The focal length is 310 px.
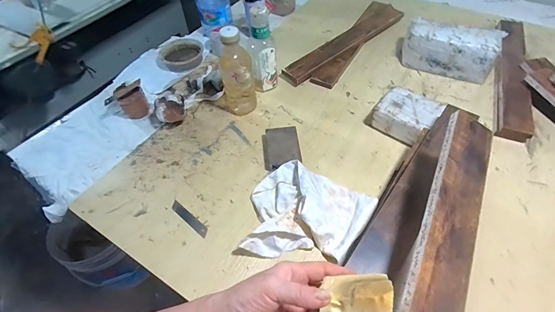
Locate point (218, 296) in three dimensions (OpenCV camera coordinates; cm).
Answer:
(-6.0, 14.2, 31.5)

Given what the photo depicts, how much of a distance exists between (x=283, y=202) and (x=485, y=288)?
1.164 feet

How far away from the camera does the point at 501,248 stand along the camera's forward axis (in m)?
0.53

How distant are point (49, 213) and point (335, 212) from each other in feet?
1.88

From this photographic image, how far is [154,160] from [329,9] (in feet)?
2.46

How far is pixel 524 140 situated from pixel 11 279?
2.13m

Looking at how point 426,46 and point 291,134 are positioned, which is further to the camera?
point 426,46

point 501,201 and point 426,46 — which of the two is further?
point 426,46

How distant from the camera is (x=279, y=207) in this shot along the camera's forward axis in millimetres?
585

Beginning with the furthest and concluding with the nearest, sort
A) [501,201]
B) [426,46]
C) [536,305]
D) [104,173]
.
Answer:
[426,46]
[104,173]
[501,201]
[536,305]

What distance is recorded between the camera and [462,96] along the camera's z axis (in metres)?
0.78

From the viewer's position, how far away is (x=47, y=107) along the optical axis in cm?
135.6

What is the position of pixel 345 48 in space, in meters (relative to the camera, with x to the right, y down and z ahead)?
(0.189, -0.300, 0.874)

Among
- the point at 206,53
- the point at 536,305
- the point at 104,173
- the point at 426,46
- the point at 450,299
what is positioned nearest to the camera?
the point at 450,299

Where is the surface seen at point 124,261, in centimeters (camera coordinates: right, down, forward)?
(-58.3, 40.2, 119.7)

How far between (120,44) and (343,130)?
1.38m

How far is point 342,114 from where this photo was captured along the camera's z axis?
74.9 centimetres

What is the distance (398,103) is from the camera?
26.97 inches

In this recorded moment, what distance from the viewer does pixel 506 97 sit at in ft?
2.39

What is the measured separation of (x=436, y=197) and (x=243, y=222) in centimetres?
32.8

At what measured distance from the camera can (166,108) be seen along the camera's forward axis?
765 millimetres

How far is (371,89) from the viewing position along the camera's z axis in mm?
810

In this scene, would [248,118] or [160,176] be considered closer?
[160,176]
